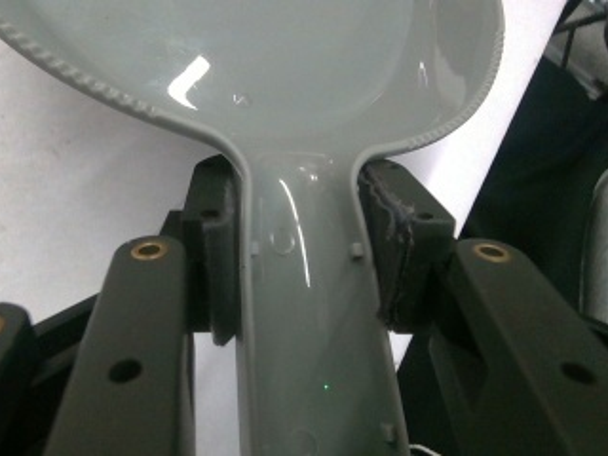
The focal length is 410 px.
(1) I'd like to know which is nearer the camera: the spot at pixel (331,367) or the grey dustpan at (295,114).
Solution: the spot at pixel (331,367)
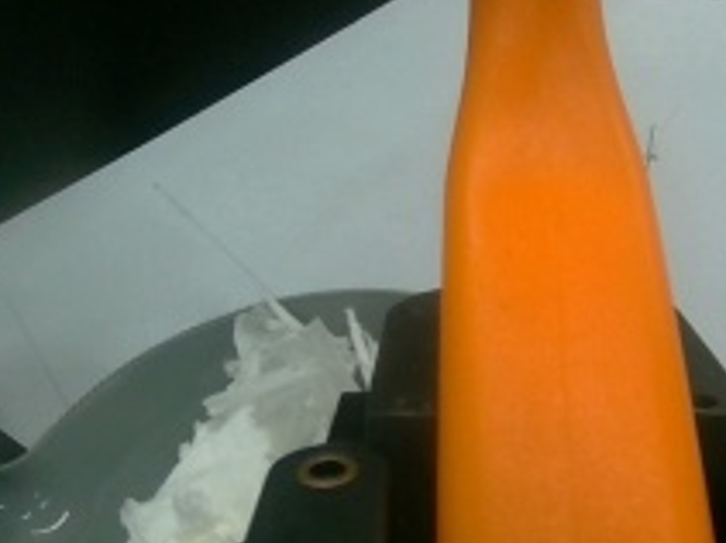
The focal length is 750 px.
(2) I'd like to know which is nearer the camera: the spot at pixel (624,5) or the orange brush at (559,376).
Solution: the orange brush at (559,376)
